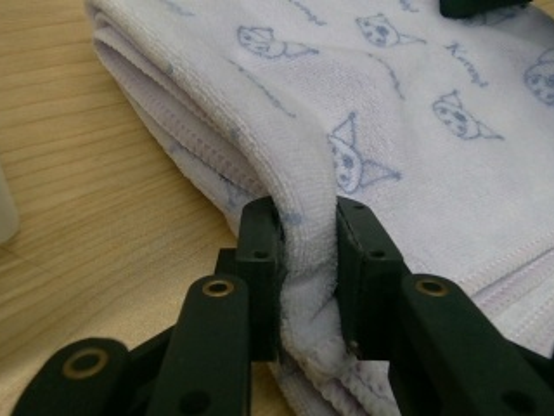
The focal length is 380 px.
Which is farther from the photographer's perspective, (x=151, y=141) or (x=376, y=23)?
(x=376, y=23)

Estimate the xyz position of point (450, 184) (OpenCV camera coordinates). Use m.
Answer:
(0.053, -0.007, 0.116)

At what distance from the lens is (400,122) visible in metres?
0.123

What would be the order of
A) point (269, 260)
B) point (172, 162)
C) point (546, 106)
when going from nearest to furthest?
point (269, 260) → point (172, 162) → point (546, 106)

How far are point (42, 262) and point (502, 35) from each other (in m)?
0.209

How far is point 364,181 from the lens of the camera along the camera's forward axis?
0.103 metres

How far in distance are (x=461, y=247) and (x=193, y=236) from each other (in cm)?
7.7

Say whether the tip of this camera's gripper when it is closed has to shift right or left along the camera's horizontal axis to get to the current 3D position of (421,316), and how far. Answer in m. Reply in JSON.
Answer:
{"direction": "right", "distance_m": 0.018}

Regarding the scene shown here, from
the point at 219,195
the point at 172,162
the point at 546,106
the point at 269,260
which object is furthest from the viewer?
the point at 546,106

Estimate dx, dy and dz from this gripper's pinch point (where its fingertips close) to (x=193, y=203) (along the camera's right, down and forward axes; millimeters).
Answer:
(-34, -9, 10)

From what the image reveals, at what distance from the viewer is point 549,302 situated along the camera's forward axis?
4.03 inches

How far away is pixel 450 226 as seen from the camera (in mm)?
105

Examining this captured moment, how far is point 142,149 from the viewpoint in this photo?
130 millimetres

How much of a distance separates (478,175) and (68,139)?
0.137 m

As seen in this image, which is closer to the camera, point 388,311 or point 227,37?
point 388,311

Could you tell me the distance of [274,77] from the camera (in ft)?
0.371

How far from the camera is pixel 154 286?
107mm

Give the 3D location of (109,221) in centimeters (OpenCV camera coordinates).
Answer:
(-5.1, 0.4, 11.4)

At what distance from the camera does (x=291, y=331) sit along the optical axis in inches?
3.30

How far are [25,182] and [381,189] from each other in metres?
0.107

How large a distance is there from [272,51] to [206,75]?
0.038 m

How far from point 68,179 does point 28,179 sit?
0.037 feet

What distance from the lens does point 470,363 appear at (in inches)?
2.08

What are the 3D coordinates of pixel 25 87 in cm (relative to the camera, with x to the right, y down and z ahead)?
(-9.1, -4.3, 13.1)

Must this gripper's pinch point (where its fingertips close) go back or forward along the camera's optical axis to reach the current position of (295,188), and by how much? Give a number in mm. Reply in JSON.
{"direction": "back", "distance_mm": 28}

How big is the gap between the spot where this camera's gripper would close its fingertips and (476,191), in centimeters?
5.8

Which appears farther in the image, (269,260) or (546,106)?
(546,106)
